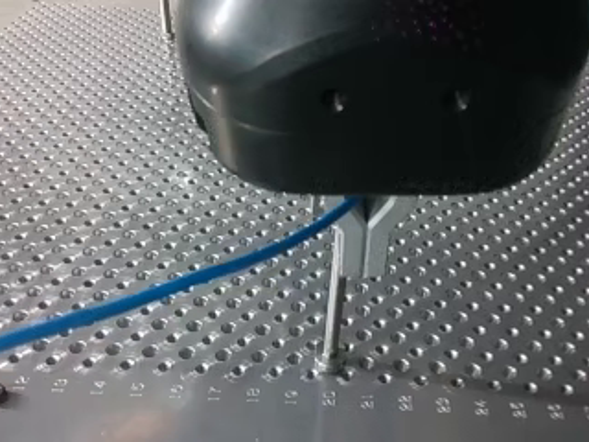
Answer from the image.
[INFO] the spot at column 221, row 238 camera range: 39.4 cm
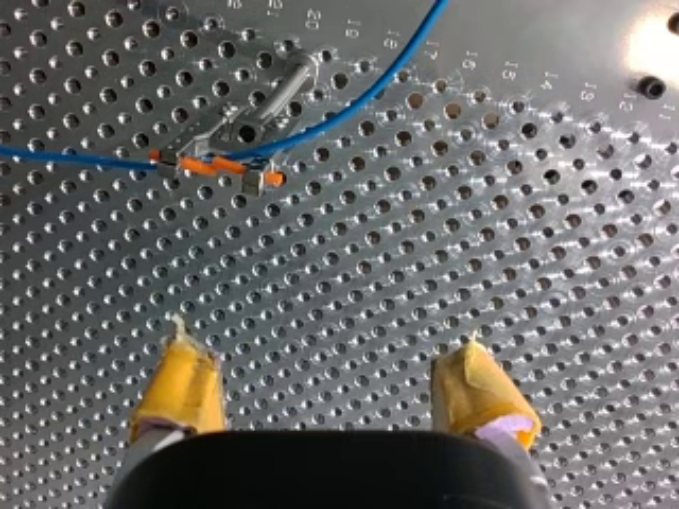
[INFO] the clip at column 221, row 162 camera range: 18.6 cm
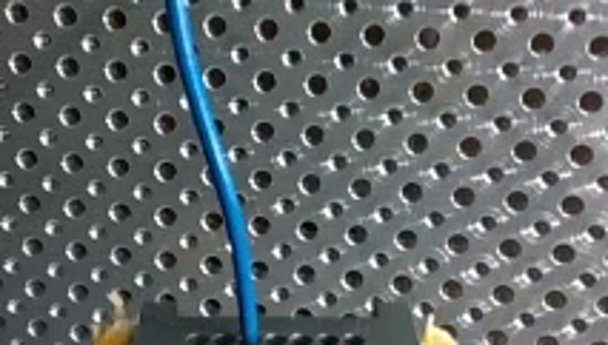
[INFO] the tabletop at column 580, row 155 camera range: 33.2 cm
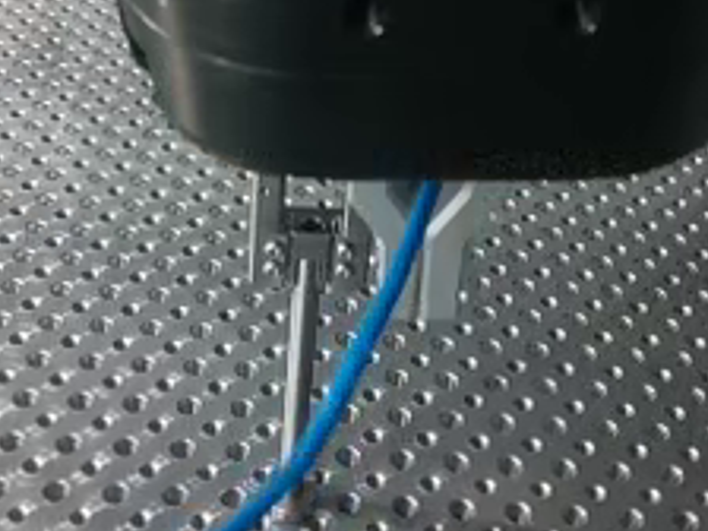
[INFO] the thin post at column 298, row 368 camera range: 28.7 cm
